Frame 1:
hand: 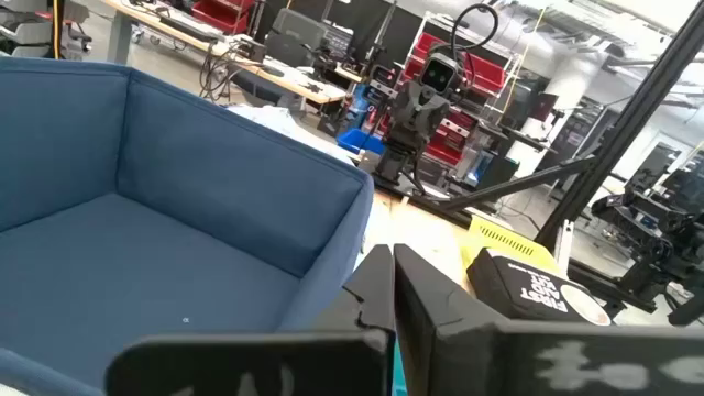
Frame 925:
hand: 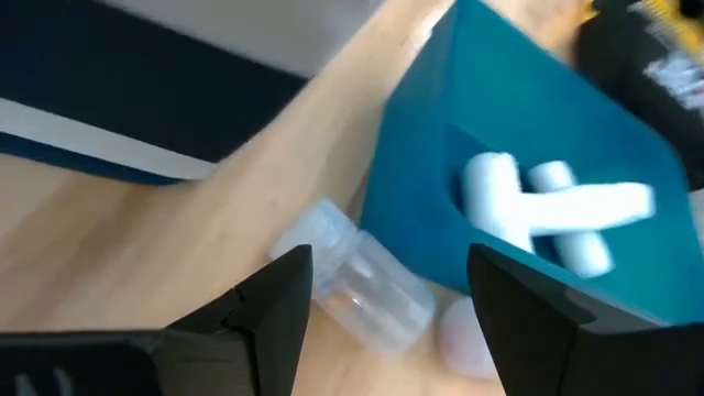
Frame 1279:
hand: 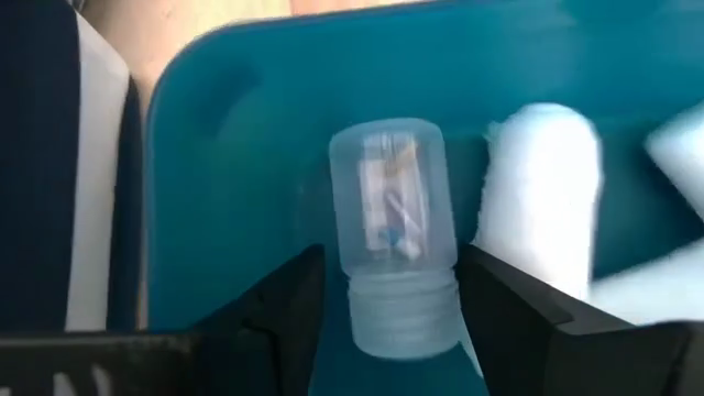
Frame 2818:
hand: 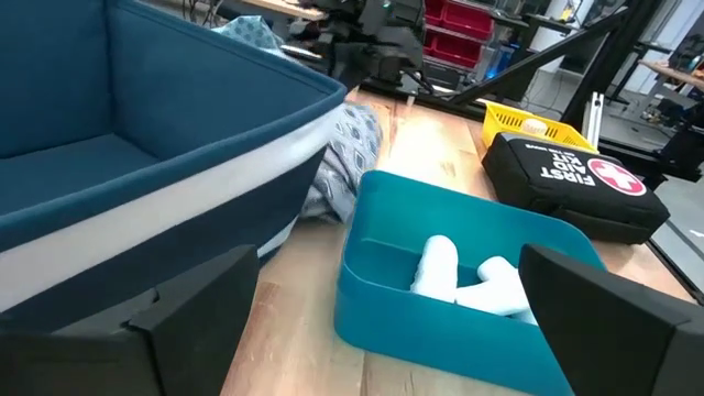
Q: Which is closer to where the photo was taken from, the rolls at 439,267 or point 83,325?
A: Point 83,325.
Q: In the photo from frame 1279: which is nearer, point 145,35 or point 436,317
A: Point 436,317.
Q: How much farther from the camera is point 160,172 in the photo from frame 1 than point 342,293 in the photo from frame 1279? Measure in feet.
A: 0.8 feet.
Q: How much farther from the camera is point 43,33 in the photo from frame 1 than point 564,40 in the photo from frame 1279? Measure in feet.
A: 7.1 feet.
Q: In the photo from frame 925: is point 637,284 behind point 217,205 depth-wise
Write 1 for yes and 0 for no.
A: 1
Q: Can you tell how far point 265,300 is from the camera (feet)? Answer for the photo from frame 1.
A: ~1.1 feet.
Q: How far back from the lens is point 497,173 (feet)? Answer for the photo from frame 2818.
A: ~1.5 feet.
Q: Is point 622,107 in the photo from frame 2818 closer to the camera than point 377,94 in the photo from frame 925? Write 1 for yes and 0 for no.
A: 0
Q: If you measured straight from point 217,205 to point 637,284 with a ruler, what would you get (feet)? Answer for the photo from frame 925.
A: ~0.8 feet.
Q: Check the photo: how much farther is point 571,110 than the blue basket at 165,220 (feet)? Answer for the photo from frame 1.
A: ~12.0 feet.
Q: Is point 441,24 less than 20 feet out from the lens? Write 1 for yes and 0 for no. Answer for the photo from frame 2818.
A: 1
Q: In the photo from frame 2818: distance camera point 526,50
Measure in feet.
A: ~10.8 feet.
